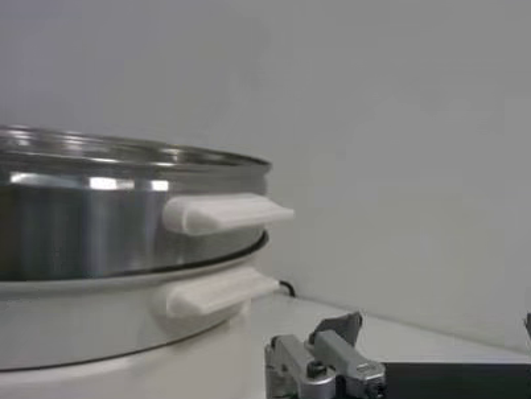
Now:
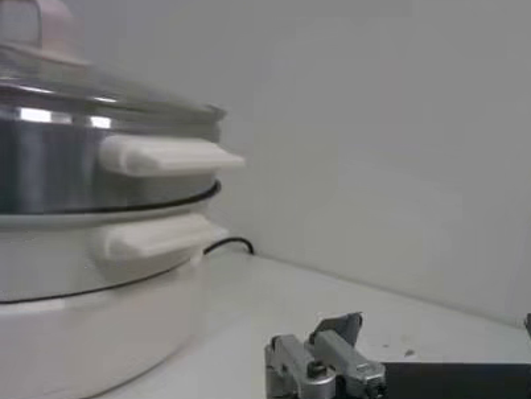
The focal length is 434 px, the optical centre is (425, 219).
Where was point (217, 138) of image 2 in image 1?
[265, 190]
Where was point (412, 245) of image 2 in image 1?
[454, 281]
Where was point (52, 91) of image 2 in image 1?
[116, 160]
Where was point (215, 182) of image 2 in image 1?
[263, 233]
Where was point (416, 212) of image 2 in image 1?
[456, 247]
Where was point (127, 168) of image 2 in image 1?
[188, 228]
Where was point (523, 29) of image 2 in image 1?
out of view
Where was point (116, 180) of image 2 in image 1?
[176, 240]
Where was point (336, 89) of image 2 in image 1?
[370, 130]
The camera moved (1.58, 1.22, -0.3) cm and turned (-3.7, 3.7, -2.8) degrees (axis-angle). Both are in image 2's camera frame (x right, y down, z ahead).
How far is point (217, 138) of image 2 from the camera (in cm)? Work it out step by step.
Match in image 1: (265, 190)
Lens distortion: small
Corrected for the turn = (265, 190) rotated by (3.7, -3.7, 2.8) degrees = (233, 152)
Shift in x = 233 - 217 = 16 px
Pixels from centre = 233 - 425 = -192 px
Depth = (focal length * move right - pixels from centre * move ahead) / shift = (434 * 1.58 - (-192) * (-0.3)) / 16 = (685.72 - 57.6) / 16 = 628.12 / 16 = 39.3 cm
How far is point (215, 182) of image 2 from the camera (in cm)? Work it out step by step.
Match in image 1: (263, 233)
Lens distortion: small
Corrected for the turn = (263, 233) rotated by (3.7, -3.7, 2.8) degrees = (230, 196)
Shift in x = 230 - 215 = 15 px
Pixels from centre = 230 - 425 = -195 px
Depth = (focal length * move right - pixels from centre * move ahead) / shift = (434 * 1.58 - (-195) * (-0.3)) / 15 = (685.72 - 58.5) / 15 = 627.22 / 15 = 41.8 cm
